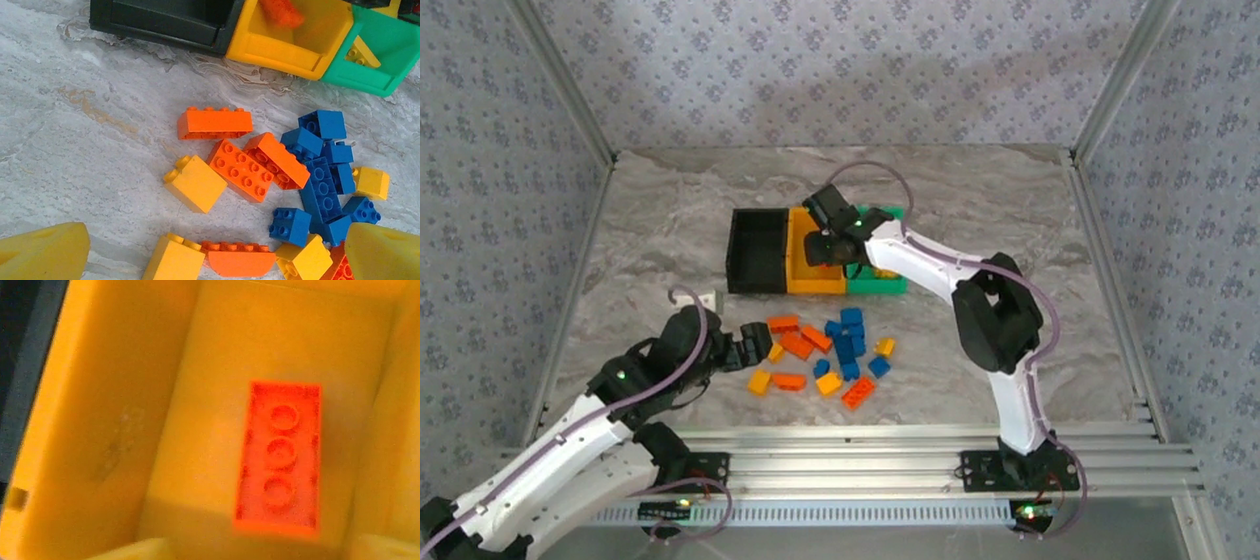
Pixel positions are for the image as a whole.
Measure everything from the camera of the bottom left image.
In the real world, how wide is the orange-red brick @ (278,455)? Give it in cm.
2.9 centimetres
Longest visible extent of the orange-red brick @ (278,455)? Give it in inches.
2.2 inches
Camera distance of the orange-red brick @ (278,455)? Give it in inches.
5.5 inches
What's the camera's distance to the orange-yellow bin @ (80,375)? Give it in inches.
4.7 inches
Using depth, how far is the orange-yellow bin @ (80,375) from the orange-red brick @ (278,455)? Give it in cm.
7.3 centimetres
